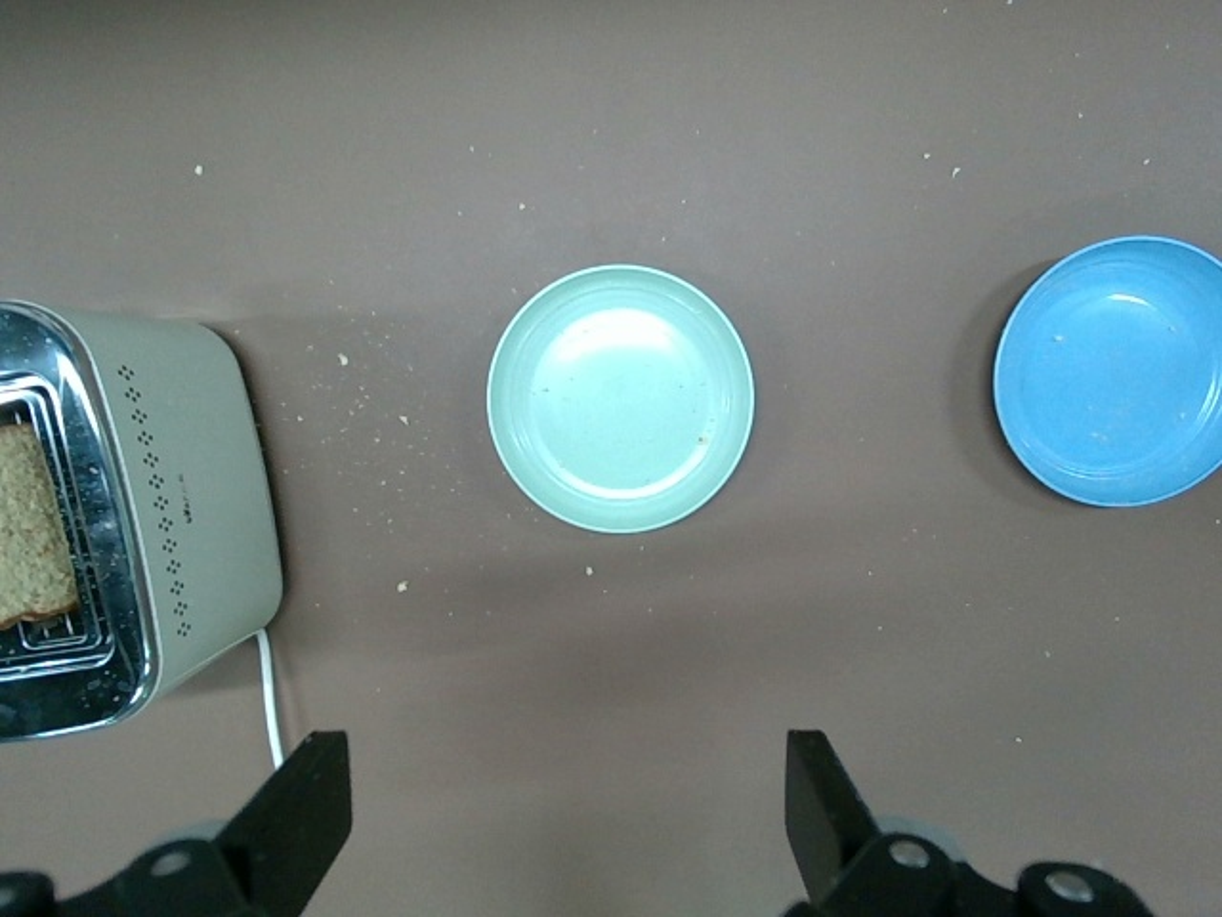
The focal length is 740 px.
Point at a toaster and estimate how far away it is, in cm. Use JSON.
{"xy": [134, 405], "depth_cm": 42.9}
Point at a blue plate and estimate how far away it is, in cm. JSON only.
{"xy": [1110, 354], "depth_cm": 55.6}
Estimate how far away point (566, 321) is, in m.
0.56
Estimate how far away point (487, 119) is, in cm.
54.5
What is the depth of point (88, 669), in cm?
41.9
